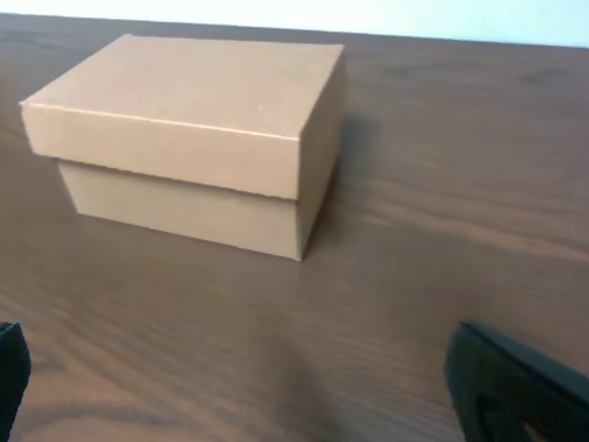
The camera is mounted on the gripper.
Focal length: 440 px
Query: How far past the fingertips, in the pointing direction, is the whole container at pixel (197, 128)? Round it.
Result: roughly 18 cm
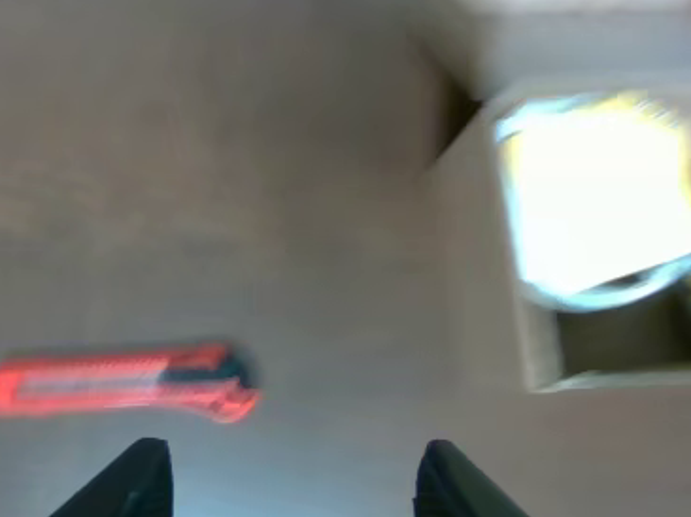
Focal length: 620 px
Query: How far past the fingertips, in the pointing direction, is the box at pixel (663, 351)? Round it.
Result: roughly 24 cm
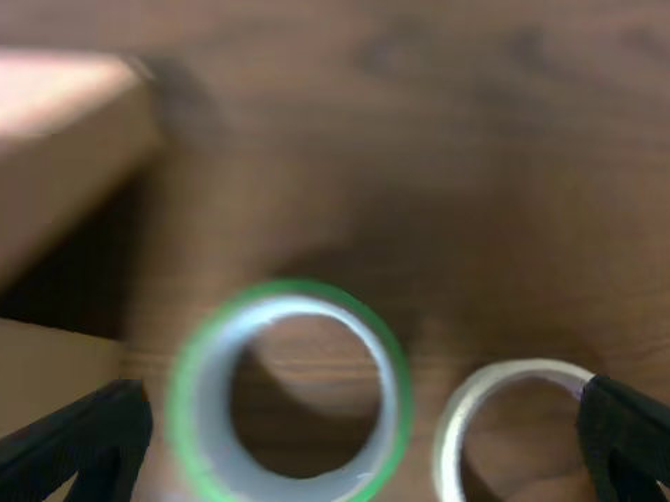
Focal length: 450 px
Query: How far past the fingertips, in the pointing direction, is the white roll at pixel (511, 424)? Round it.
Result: roughly 9 cm
